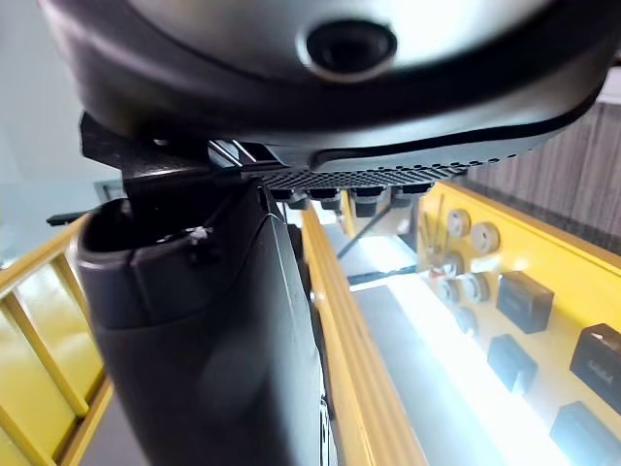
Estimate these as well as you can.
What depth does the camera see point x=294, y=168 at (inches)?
3 inches
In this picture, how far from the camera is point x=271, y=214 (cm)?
9 centimetres
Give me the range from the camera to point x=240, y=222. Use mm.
63 millimetres
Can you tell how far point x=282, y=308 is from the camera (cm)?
8 centimetres
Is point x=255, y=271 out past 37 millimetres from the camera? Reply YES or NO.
YES
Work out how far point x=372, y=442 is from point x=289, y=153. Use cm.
30 centimetres
